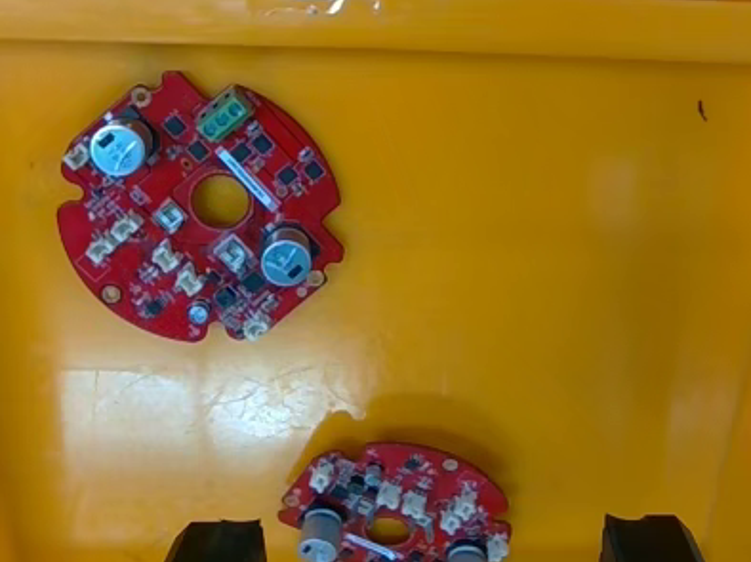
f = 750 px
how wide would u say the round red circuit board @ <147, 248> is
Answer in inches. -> 3.6 inches
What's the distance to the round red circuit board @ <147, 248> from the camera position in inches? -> 9.9 inches
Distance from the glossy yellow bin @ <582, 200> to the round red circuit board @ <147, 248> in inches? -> 5.9 inches
